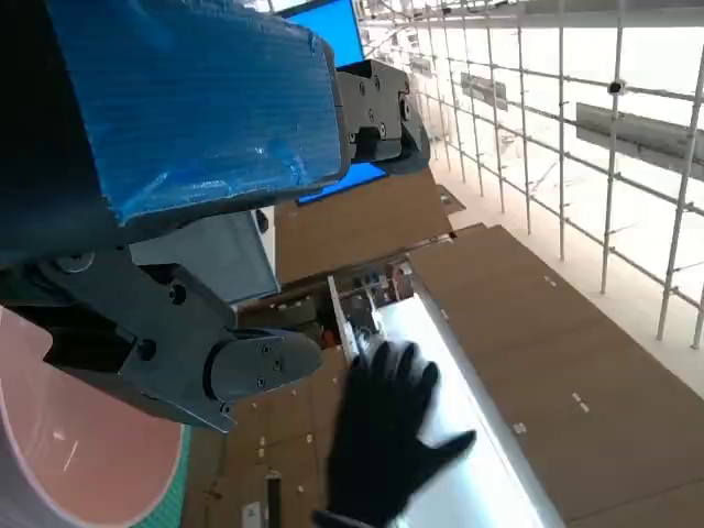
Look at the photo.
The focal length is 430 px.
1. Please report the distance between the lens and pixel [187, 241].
About 1.12 metres.
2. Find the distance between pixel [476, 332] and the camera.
About 2.69 metres.
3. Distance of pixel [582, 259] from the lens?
About 3.38 metres.
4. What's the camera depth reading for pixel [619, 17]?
About 2.47 metres.
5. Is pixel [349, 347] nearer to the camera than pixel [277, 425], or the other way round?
Pixel [277, 425].
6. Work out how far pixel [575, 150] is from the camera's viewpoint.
About 3.17 metres.
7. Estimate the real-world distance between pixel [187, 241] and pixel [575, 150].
About 3.04 metres.
